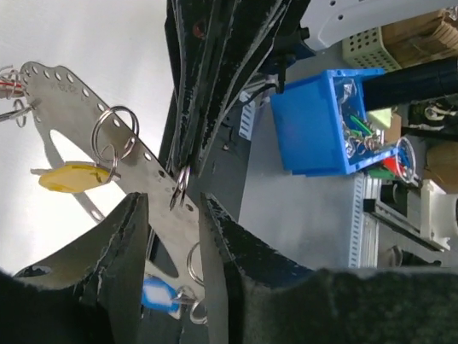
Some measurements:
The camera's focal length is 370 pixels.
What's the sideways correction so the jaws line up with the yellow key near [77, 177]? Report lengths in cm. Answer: 4.6 cm left
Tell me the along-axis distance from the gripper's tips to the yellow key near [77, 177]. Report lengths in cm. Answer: approximately 2.4 cm
